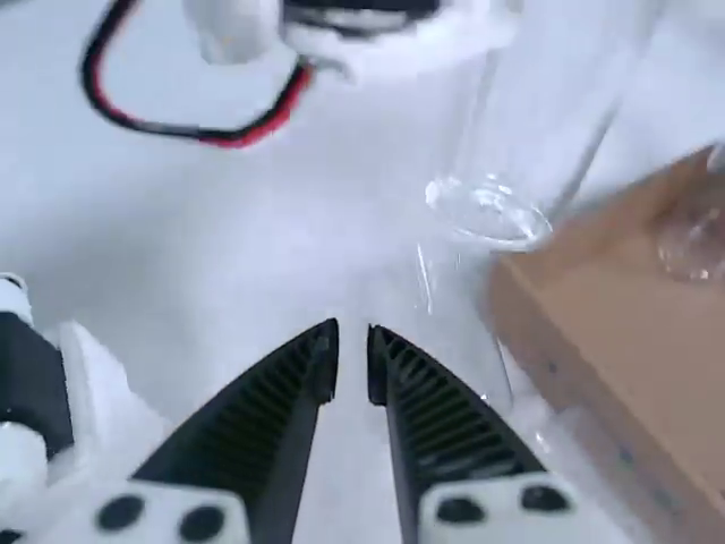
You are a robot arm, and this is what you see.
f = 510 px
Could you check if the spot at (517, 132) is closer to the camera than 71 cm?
Yep
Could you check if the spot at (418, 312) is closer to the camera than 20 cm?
Nope
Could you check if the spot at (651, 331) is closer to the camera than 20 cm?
Nope
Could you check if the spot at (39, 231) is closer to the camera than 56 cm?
Yep
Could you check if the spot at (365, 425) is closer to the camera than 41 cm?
Yep
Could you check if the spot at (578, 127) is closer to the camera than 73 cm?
Yep
